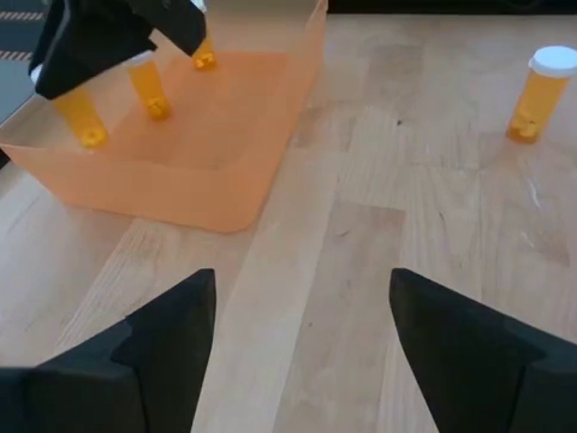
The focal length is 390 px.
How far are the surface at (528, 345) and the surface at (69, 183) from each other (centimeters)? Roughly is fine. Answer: 28 cm
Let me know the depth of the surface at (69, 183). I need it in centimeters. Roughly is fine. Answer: 26 cm
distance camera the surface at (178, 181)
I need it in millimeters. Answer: 221 mm
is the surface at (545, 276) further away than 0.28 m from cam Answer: nope
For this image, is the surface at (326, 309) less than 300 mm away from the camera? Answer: yep
